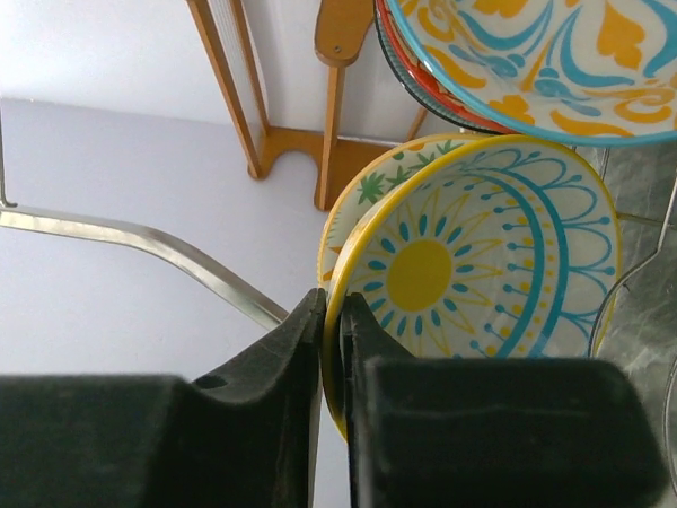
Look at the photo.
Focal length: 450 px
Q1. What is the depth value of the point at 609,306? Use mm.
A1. roughly 166 mm

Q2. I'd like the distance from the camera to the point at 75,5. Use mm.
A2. roughly 582 mm

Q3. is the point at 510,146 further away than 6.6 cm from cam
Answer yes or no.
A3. yes

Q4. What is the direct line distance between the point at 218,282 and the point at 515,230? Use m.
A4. roughly 0.16 m

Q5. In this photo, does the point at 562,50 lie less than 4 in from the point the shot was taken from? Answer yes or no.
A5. no

